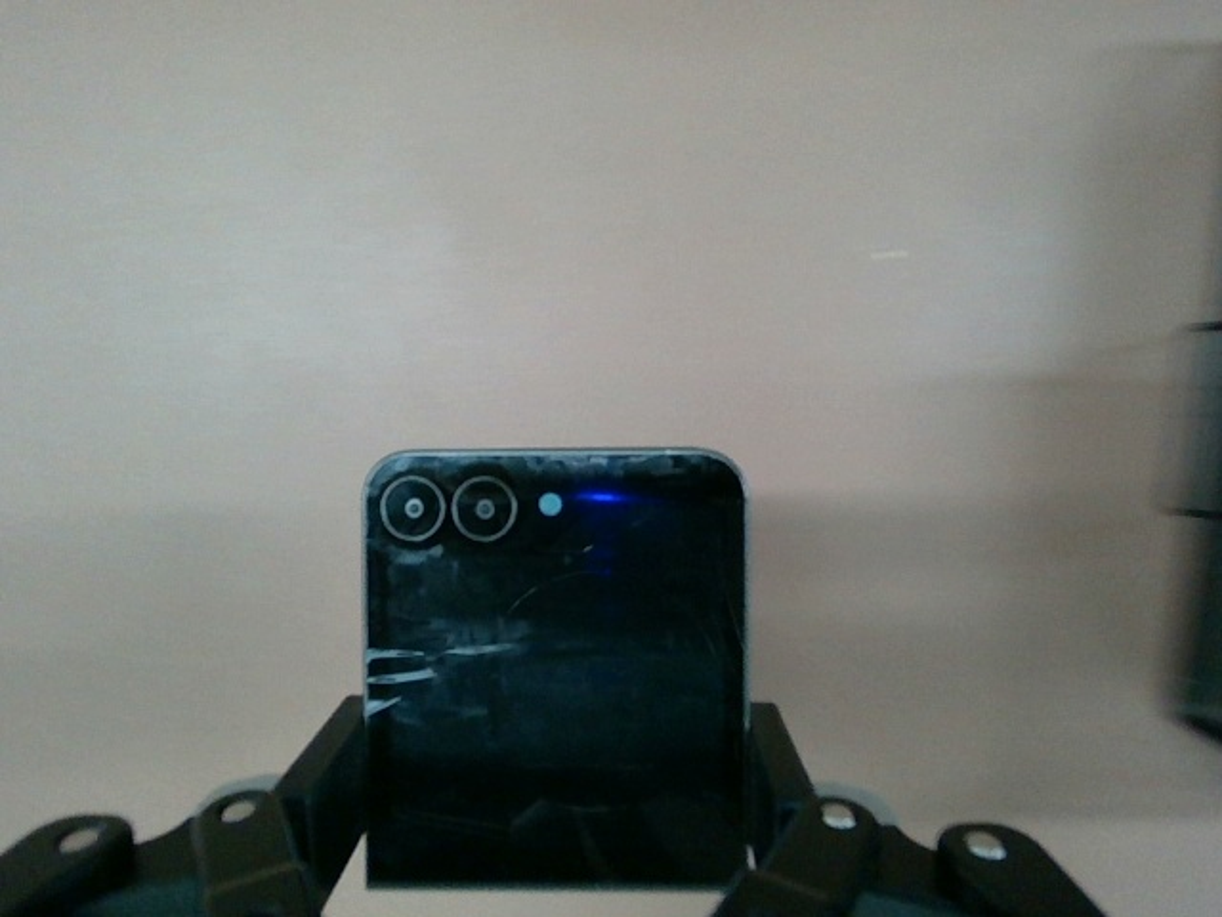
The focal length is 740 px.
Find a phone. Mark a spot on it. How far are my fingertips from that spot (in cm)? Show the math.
Where the fingertips would meet: at (567, 730), depth ≈ 16.4 cm
Phone: at (558, 705), depth ≈ 13.7 cm
Ahead = object depth − fingertip depth = 13.7 − 16.4 = -2.7 cm
Right of the fingertips ≈ 0.0 cm
Down from the fingertips ≈ -1.5 cm
Distance = √(ahead² + right² + down²) = √((-2.7)² + 0.0² + (-1.5)²) = 3.1 cm
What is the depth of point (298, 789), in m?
0.12
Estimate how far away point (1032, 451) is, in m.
0.35
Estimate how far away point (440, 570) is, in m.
0.14
